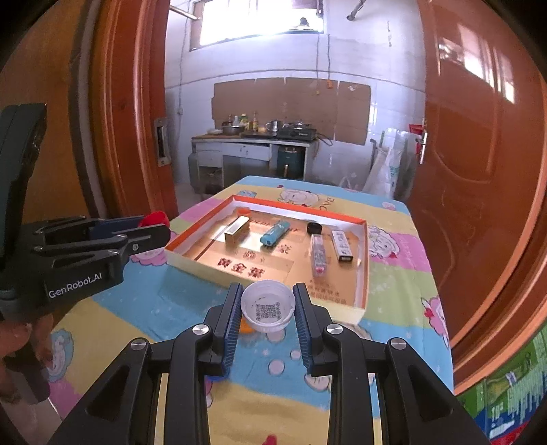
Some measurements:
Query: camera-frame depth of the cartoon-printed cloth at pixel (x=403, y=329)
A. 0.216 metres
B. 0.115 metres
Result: A
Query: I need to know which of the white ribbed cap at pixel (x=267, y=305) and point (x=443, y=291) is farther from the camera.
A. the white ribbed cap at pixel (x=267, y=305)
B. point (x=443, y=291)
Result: B
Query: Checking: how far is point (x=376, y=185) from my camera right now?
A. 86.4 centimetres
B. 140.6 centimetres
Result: B
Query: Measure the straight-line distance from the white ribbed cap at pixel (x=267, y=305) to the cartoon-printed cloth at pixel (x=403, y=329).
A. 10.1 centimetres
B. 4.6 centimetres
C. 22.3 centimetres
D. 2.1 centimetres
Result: C
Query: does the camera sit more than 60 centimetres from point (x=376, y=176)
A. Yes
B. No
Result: A
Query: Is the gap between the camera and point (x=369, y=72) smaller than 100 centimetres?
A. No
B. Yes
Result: A
